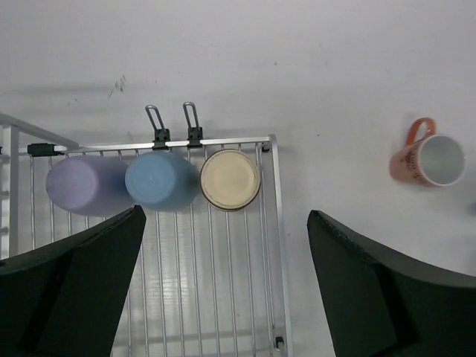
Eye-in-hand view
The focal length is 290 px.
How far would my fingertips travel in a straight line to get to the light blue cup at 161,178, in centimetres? approximately 15.9 cm
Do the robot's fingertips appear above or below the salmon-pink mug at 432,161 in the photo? below
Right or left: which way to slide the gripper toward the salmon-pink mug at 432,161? right
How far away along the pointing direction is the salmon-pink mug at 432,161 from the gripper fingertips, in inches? approximately 8.2 in
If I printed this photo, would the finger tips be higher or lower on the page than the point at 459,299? higher
